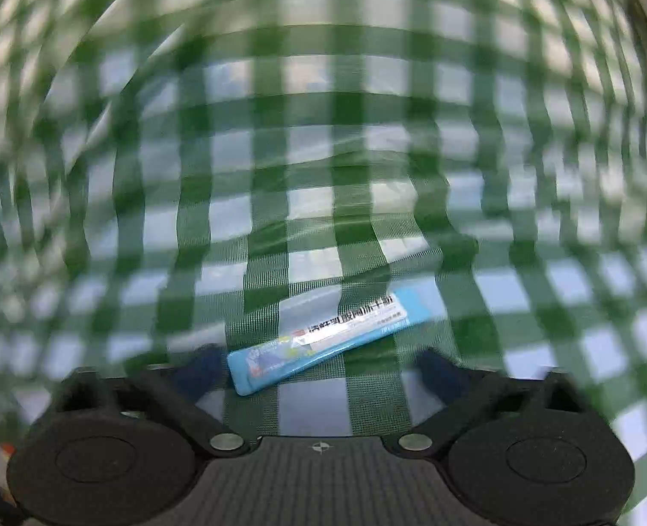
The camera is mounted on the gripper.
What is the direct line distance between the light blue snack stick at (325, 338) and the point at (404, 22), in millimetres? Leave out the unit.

237

